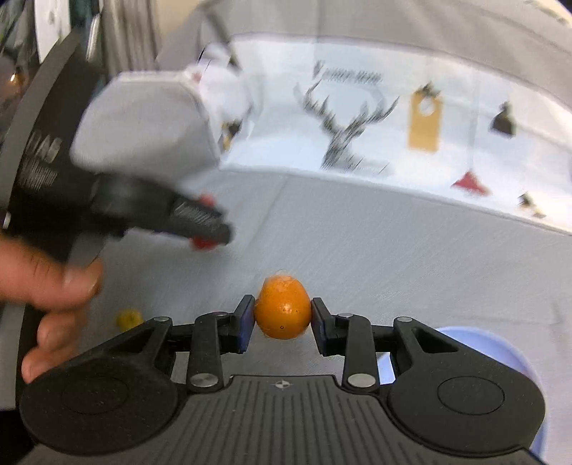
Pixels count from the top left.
How far away from the viewer does the orange fruit seen at (282,309) sit (millimeters)?

127

How far away from the viewer does point (448,175) sit (millimeters)?

410

How far away from the viewer does the small yellow fruit seen at (128,318) sit (millimeters)?

215

How far away from the viewer does the pale blue bowl seen at (500,354) sit (millimeters)?

170

How far away from the viewer does point (114,352) sit (millimeters)?

64

